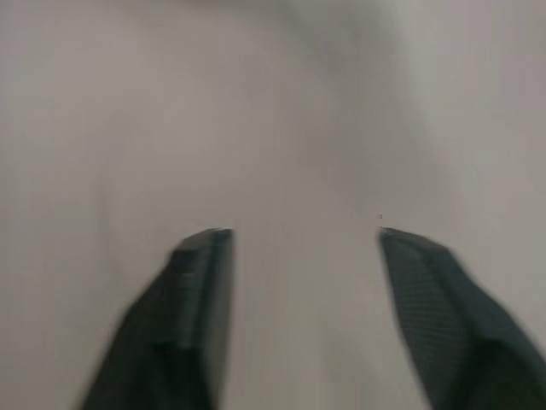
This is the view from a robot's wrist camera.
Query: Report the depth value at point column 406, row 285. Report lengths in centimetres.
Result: From the viewpoint of this photo, point column 406, row 285 is 8.2 cm away.
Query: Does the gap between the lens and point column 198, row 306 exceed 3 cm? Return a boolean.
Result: true
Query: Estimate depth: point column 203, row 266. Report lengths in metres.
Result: Looking through the camera, point column 203, row 266 is about 0.070 m away.
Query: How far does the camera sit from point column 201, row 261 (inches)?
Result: In camera coordinates, point column 201, row 261 has a depth of 2.8 in.
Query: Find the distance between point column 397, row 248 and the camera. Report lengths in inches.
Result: The camera is separated from point column 397, row 248 by 3.4 in.
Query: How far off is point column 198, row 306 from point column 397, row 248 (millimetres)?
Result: The distance from point column 397, row 248 to point column 198, row 306 is 54 mm.
